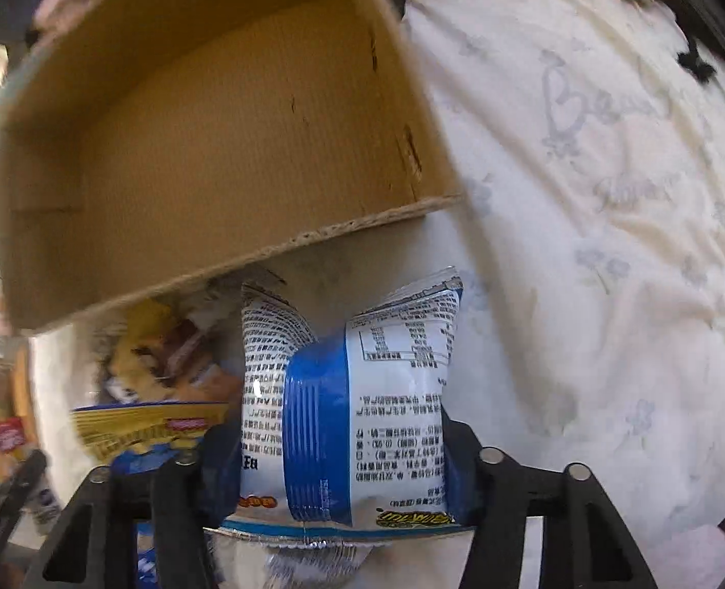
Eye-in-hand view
viewer distance to point (x=278, y=382) ... 3 inches
point (x=400, y=321) observed depth ... 4 inches
d(point (x=400, y=321), point (x=463, y=261)) ... 3 inches
point (x=463, y=261) camera range ... 6 inches
distance camera to point (x=531, y=204) ... 6 inches
depth at point (x=310, y=204) ... 7 inches
more remote of point (x=474, y=512) and point (x=436, y=196) ... point (x=436, y=196)
